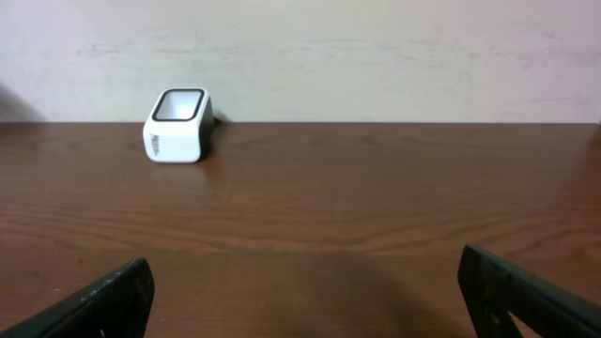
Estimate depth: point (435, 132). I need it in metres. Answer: 0.557 m
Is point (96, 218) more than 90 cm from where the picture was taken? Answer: no
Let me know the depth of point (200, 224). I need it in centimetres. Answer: 35.9 cm
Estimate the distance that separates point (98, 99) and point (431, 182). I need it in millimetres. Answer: 629 mm
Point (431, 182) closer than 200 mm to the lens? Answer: no
